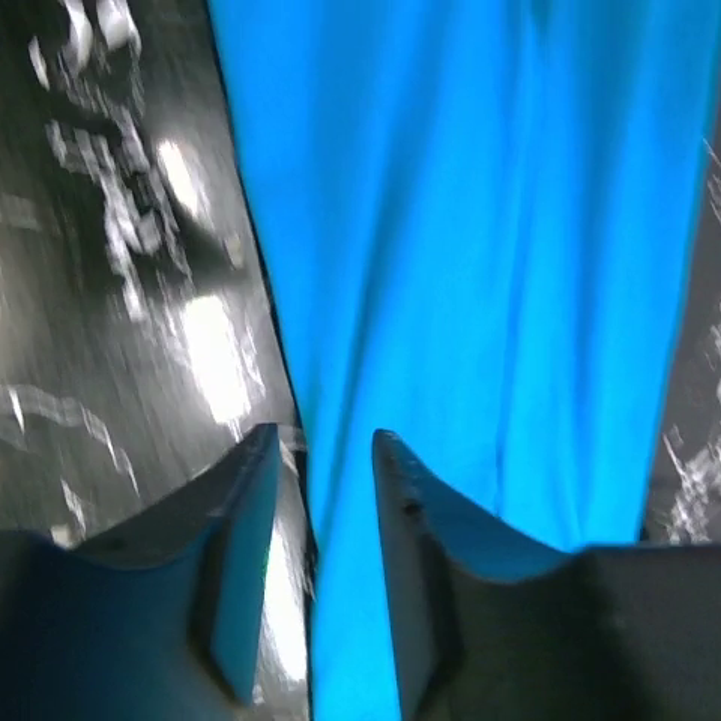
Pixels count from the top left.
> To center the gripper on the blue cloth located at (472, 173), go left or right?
Right.
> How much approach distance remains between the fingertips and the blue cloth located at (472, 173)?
10.8 centimeters.
